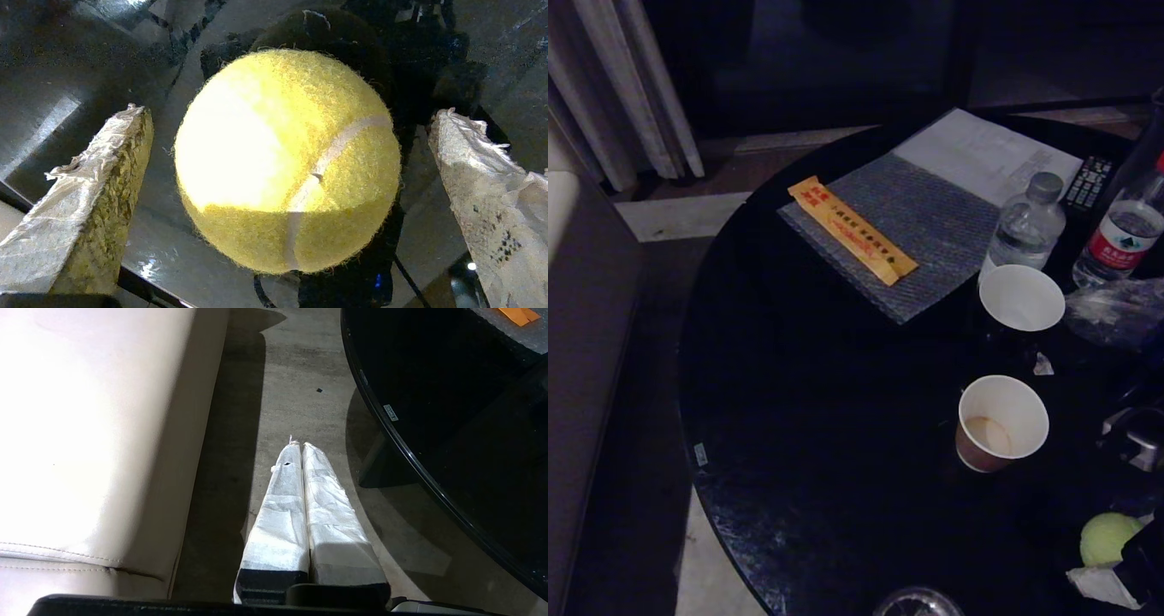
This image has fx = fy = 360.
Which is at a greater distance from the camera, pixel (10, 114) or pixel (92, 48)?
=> Pixel (10, 114) is the farther one.
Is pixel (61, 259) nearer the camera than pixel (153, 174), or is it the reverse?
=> It looks like pixel (61, 259) is nearer.
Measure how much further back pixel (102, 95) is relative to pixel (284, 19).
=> Close to 3.4 cm.
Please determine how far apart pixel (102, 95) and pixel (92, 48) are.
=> Around 2.2 cm.
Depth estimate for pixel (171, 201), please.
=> It's about 18.6 cm away.
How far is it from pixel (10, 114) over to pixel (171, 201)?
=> My estimate is 9.4 cm.
